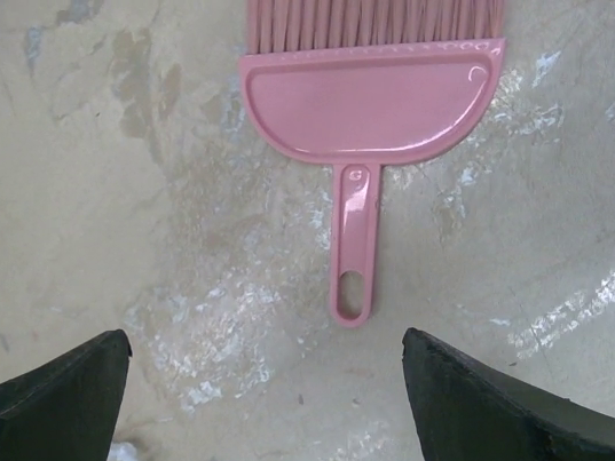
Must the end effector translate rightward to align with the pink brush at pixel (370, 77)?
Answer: yes
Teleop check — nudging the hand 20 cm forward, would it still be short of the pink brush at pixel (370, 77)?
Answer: no
